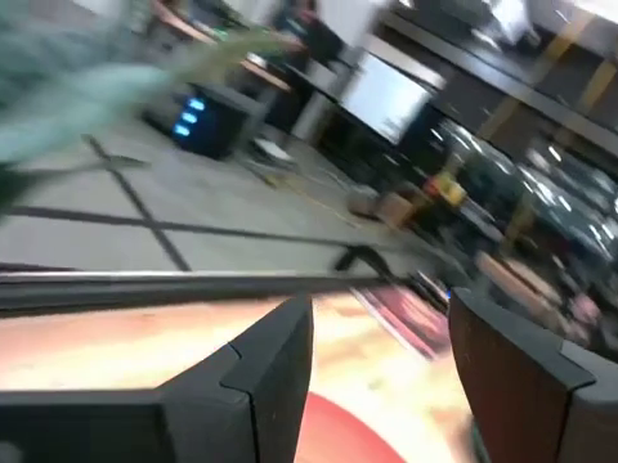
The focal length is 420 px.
the spot at x=300, y=53 distance from viewpoint: 13.4 feet
the spot at x=556, y=255 distance from viewpoint: 12.1 feet
the spot at x=103, y=247 distance from viewpoint: 6.4 feet
the spot at x=385, y=121 distance from viewpoint: 14.7 feet
the spot at x=487, y=188 distance from viewpoint: 13.9 feet
the spot at x=383, y=91 distance from viewpoint: 14.6 feet
the spot at x=252, y=309 depth from viewpoint: 1.5 feet
3D dist the spot at x=103, y=247 to the spot at x=252, y=309: 5.6 feet
